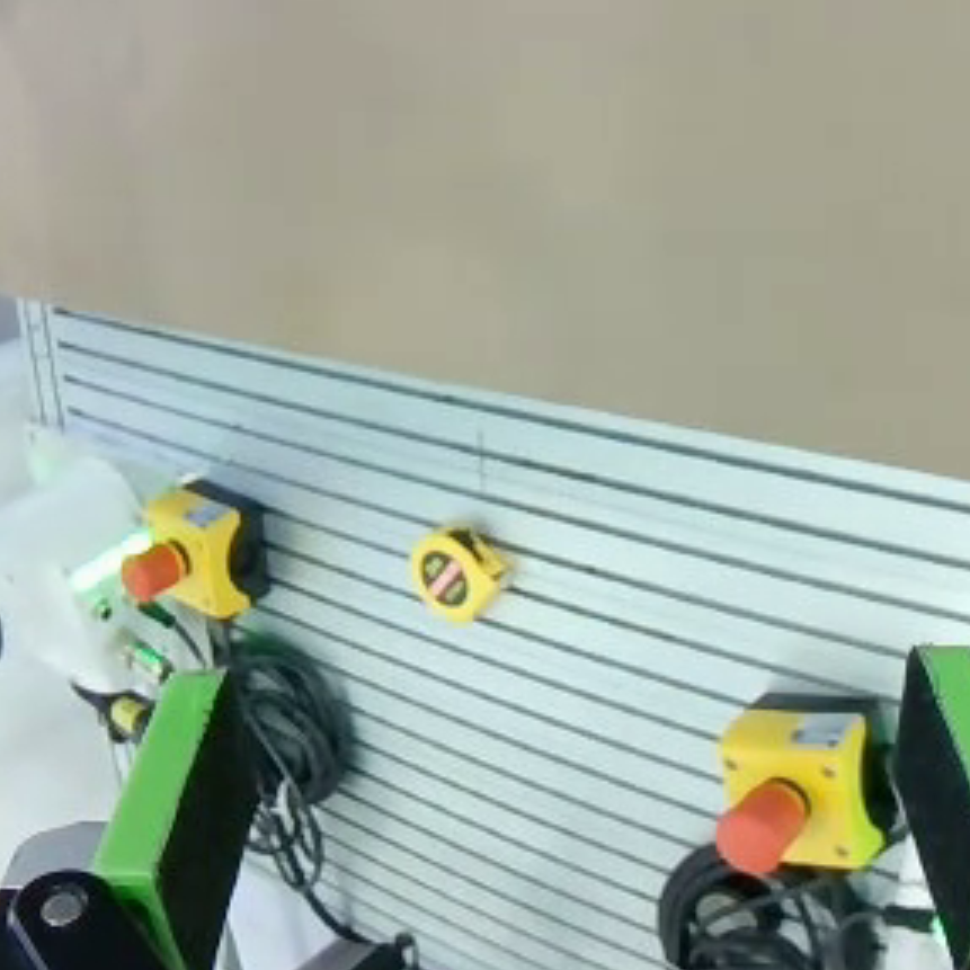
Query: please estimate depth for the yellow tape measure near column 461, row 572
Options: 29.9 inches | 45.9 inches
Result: 29.9 inches
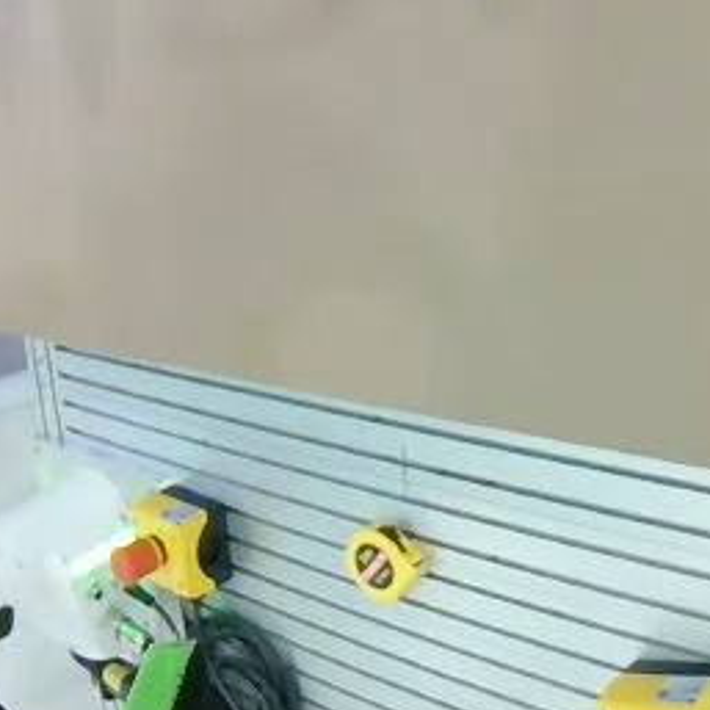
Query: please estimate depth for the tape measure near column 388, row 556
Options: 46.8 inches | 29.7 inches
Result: 29.7 inches
